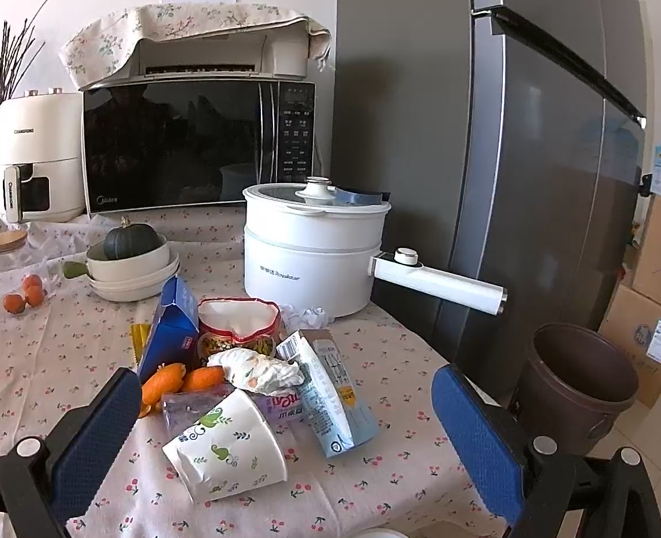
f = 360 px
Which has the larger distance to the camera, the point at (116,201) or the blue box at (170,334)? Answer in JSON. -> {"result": "point at (116,201)"}
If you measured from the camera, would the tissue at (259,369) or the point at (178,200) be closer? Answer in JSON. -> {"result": "tissue at (259,369)"}
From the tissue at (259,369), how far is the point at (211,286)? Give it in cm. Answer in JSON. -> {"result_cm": 35.9}
